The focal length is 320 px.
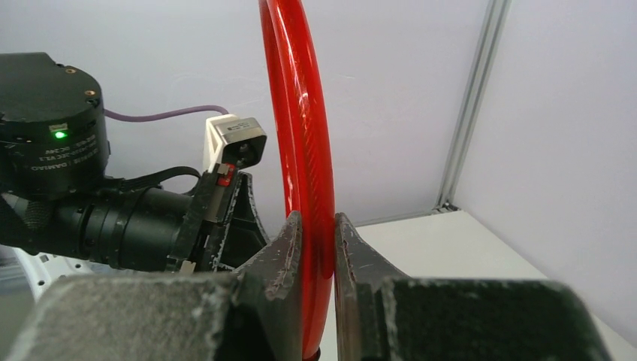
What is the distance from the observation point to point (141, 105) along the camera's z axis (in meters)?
0.56

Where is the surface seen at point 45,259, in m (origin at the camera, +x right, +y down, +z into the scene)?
(-0.306, 0.087, 0.354)

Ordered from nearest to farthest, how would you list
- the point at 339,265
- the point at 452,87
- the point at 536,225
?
the point at 339,265
the point at 536,225
the point at 452,87

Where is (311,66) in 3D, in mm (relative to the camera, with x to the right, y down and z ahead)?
(-3, -38, 107)

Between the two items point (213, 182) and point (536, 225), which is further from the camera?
point (536, 225)

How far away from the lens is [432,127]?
0.80 m

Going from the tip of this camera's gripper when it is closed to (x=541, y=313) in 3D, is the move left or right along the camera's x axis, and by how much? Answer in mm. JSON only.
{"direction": "right", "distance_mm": 23}

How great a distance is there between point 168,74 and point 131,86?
0.210 ft

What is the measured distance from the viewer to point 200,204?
207mm

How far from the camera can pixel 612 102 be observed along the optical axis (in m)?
0.52

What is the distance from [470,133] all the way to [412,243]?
32.1cm

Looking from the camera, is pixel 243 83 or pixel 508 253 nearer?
pixel 243 83

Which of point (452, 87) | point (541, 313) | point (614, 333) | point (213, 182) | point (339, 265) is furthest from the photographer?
point (452, 87)

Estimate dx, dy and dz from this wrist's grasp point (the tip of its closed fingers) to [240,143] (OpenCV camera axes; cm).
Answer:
(-6.3, -4.8, 10.8)

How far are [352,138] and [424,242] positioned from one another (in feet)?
0.93

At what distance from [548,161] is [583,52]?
0.20 meters

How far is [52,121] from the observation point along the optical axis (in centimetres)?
14.8

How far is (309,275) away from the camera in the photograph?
0.12 m

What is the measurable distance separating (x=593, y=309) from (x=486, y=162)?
35.1cm

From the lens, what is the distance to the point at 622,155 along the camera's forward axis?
1.698ft

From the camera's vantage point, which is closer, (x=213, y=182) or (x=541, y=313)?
(x=541, y=313)

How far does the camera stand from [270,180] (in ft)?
2.35

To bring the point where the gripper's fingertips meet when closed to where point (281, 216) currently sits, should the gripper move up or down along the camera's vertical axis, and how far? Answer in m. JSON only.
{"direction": "down", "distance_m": 0.065}

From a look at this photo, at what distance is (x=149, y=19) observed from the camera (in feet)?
1.66

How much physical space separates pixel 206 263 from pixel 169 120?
47.6 centimetres

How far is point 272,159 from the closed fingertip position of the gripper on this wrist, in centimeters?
55.7

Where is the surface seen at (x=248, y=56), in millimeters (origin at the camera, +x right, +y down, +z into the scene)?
(-132, -224, 582)
